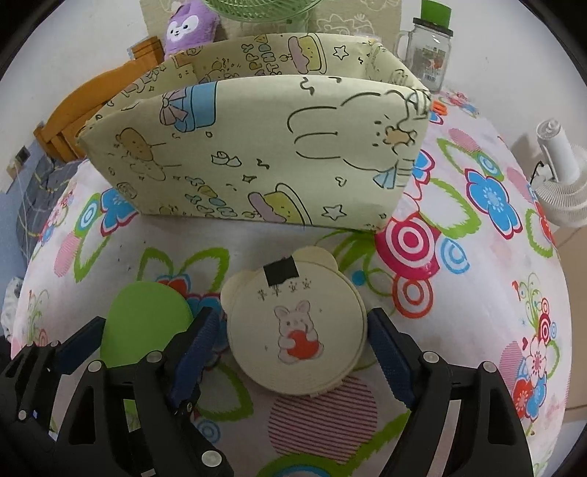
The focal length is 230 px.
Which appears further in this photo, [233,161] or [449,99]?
[449,99]

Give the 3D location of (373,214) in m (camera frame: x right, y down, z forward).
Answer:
(0.045, -0.020, 0.117)

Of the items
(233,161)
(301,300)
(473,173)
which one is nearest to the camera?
(233,161)

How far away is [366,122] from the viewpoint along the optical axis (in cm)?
6.9

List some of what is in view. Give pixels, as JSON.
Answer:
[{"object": "green lid", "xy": [436, 13]}, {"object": "white fan", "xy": [561, 176]}]

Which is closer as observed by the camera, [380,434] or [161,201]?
[380,434]

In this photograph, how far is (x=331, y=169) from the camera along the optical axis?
3.68 inches

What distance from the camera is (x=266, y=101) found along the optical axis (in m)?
0.067

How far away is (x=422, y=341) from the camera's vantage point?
0.108 metres

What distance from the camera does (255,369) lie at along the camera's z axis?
10.1 cm

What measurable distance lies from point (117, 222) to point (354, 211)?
0.670 ft

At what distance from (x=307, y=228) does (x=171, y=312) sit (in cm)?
10.1

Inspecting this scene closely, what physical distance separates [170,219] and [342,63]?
0.664 ft

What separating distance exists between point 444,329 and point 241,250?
0.453ft

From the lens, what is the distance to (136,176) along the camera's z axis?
0.112 meters

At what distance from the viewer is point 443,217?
0.145 meters

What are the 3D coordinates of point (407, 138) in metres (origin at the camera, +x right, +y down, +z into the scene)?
(0.045, -0.044, 0.072)

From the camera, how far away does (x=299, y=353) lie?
4.08 inches
